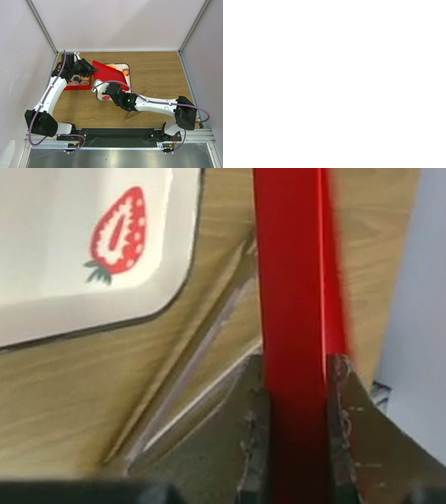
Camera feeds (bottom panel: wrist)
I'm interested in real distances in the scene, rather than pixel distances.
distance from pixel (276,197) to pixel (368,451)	4.7cm
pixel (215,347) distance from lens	56.2cm
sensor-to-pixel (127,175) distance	41.3cm
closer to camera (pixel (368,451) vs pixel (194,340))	Pixel (368,451)
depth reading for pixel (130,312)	44.6cm
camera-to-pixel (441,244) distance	83.5cm
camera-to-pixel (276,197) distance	10.8cm
